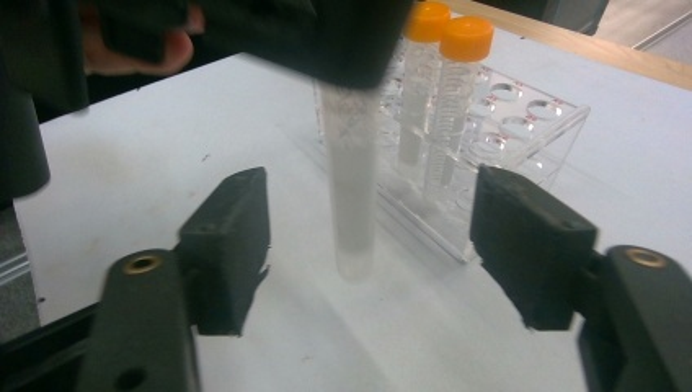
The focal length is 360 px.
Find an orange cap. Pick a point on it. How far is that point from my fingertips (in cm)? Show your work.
Where the fingertips would meet: at (373, 216), depth ≈ 11.2 cm
Orange cap: at (467, 35), depth ≈ 14.2 cm
Forward = object depth - fingertip depth = 14.2 - 11.2 = 3.0 cm
Right of the fingertips ≈ 4.0 cm
Down from the fingertips ≈ -7.1 cm
Total distance = √(forward² + right² + down²) = √(3.0² + 4.0² + (-7.1)²) = 8.7 cm
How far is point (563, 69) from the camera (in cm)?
34.8
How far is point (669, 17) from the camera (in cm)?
197.1
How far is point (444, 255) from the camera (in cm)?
21.3
